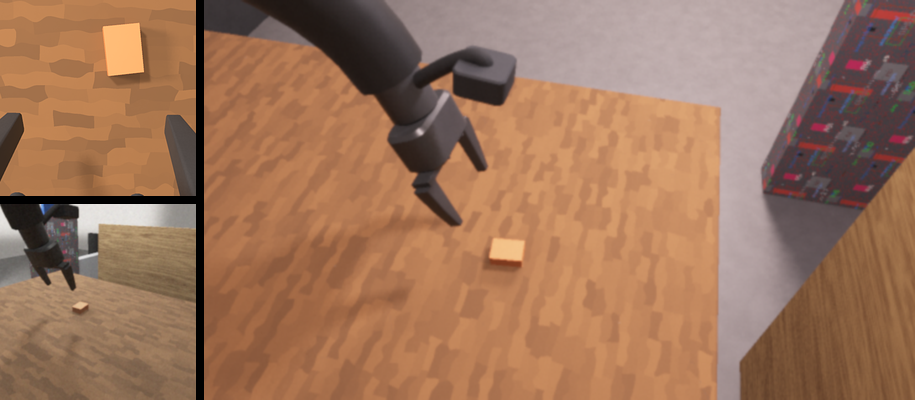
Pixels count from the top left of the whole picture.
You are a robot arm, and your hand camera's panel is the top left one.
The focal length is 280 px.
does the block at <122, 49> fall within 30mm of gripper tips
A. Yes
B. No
B
